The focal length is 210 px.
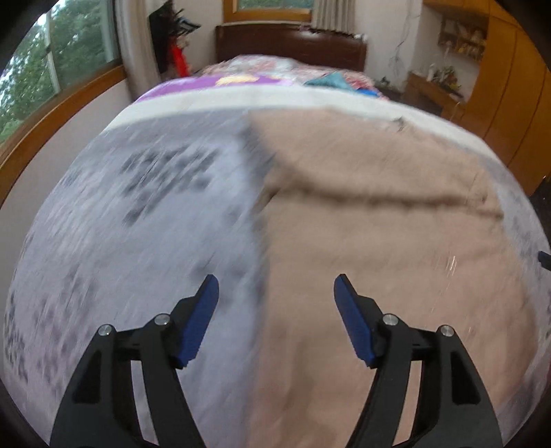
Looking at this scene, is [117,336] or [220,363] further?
[220,363]

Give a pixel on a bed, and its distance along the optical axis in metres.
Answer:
(103, 241), 0.212 metres

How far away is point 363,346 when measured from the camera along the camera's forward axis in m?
0.069

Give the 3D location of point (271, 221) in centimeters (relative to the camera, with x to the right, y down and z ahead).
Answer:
(-0.7, -0.5, 21.5)

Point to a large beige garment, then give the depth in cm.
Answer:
[379, 224], 22.5 cm

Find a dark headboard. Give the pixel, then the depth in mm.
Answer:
[293, 45], 1805 mm

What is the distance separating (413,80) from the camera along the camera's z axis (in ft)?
6.041

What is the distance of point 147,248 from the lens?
0.212m

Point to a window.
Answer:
[52,69]

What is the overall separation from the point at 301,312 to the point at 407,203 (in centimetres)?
20.9

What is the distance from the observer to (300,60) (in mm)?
1957

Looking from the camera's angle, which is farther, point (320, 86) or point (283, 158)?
point (320, 86)

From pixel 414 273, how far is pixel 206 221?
0.242 metres

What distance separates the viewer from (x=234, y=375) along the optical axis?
0.475ft

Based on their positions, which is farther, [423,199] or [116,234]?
[423,199]

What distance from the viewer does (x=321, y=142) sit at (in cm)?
31.1

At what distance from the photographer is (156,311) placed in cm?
17.2

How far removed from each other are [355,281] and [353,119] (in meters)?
0.342

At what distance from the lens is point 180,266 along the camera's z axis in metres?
0.202

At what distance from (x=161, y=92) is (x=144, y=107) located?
337 millimetres

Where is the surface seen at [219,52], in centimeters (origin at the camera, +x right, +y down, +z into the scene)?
(-70.8, -211.5, 184.1)
